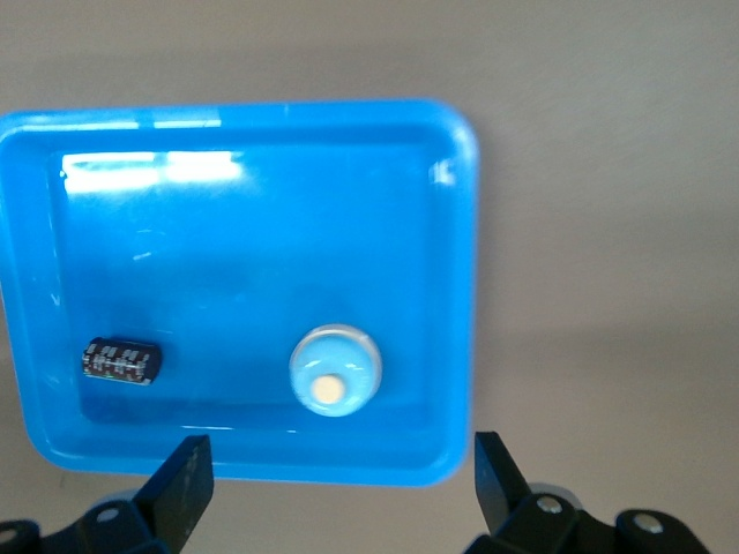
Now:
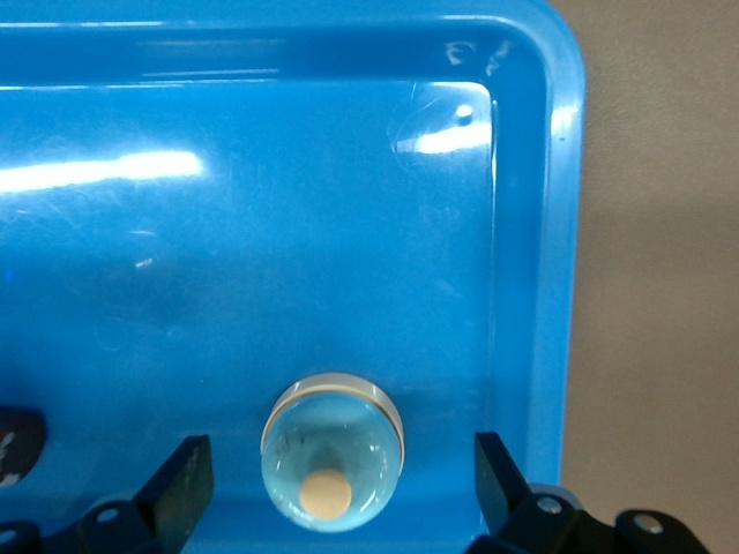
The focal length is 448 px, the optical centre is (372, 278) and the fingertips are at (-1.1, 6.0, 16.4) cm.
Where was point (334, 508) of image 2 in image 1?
[334, 397]
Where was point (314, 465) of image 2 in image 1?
[323, 373]
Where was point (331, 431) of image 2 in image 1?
[334, 355]
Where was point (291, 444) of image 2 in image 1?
[309, 362]
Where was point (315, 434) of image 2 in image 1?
[324, 356]
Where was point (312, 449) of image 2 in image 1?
[322, 364]
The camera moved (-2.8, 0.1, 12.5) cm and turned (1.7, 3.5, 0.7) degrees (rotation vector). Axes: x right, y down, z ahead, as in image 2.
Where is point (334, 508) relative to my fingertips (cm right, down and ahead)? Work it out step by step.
Match in image 1: (334, 397)
Lens distortion: small
Corrected for the turn = (334, 397) rotated by (-1.7, -3.5, -0.7) degrees = (307, 413)
Parallax in y = 413 − 508 = -95 px
Pixels from centre = 413 − 278 = 135 px
Depth = (focal length × move down − pixels from centre × move ahead) ÷ parallax = (448 × 0.1 − 135 × 12.5) ÷ (-95) = (44.8 − 1687.5) ÷ (-95) = -1642.7 ÷ (-95) = 17.3 cm
Right of the camera = (x − centre x) × depth ÷ focal length = (334 − 372) × 17.3 ÷ 448 = -1.5 cm
Down from the camera = (y − centre y) × depth ÷ focal length = (508 − 278) × 17.3 ÷ 448 = 8.9 cm
Offset = (right, down, depth) − fingertips = (-1.5, 8.9, 17.3) − (-1.1, 6.0, 16.4) = (-0.4, 2.9, 0.9) cm
Between the fingers? no
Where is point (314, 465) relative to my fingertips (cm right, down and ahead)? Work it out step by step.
Match in image 1: (323, 373)
Lens distortion: small
Corrected for the turn = (323, 373) rotated by (-1.7, -3.5, -0.7) degrees = (296, 389)
Parallax in y = 389 − 465 = -76 px
Pixels from centre = 389 − 278 = 111 px
Depth = (focal length × move down − pixels from centre × move ahead) ÷ parallax = (448 × 0.1 − 111 × 12.5) ÷ (-76) = (44.8 − 1387.5) ÷ (-76) = -1342.7 ÷ (-76) = 17.7 cm
Right of the camera = (x − centre x) × depth ÷ focal length = (314 − 372) × 17.7 ÷ 448 = -2.3 cm
Down from the camera = (y − centre y) × depth ÷ focal length = (465 − 278) × 17.7 ÷ 448 = 7.4 cm
Offset = (right, down, depth) − fingertips = (-2.3, 7.4, 17.7) − (-1.1, 6.0, 16.4) = (-1.2, 1.4, 1.3) cm
Between the fingers? maybe
